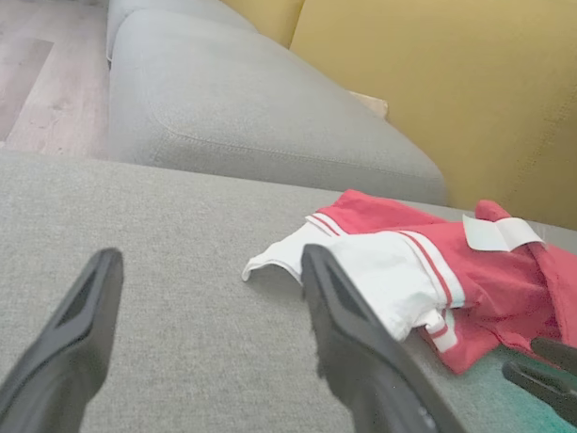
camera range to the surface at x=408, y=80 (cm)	108.1
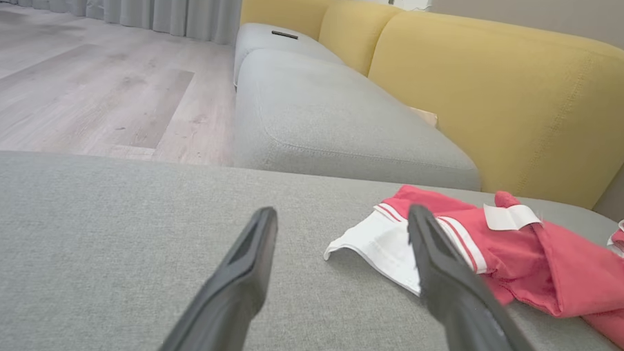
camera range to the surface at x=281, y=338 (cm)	22.5
